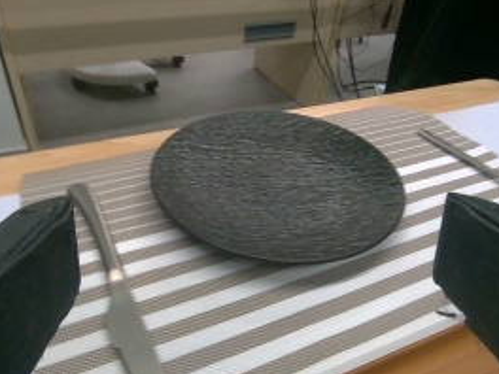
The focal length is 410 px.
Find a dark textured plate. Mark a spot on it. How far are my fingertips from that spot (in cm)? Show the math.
Where the fingertips would meet: at (249, 214), depth ≈ 11.4 cm
Dark textured plate: at (276, 184), depth ≈ 35.4 cm
Forward = object depth - fingertip depth = 35.4 - 11.4 = 24.0 cm
Right of the fingertips ≈ 4.4 cm
Down from the fingertips ≈ -1.1 cm
Total distance = √(forward² + right² + down²) = √(24.0² + 4.4² + (-1.1)²) = 24.4 cm
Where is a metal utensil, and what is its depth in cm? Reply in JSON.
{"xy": [129, 333], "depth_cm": 24.1}
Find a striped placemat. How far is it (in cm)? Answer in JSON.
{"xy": [261, 327], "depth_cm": 24.8}
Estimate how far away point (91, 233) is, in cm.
30.8
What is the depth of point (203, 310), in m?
0.256
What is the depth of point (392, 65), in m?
1.478
